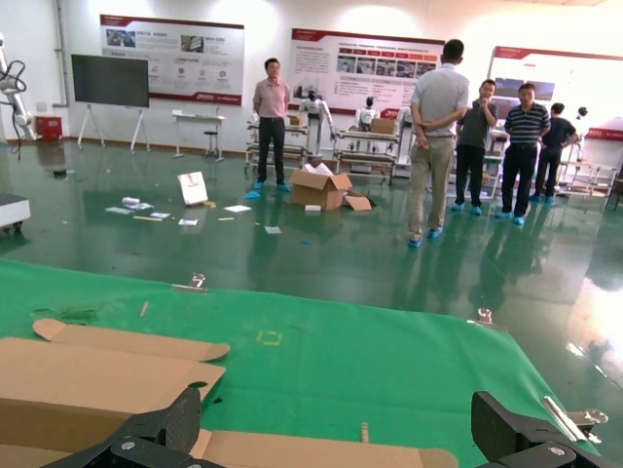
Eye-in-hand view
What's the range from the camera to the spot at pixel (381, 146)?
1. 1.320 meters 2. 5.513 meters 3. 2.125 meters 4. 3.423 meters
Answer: 2. 5.513 meters
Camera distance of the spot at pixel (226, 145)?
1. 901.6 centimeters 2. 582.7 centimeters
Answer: 2. 582.7 centimeters
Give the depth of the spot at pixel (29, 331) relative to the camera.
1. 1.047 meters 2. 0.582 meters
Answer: 2. 0.582 meters
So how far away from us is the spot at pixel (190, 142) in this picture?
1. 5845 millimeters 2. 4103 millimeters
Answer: 1. 5845 millimeters
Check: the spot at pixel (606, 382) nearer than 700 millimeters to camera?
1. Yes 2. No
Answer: 2. No
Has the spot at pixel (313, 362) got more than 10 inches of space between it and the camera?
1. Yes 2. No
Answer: 1. Yes
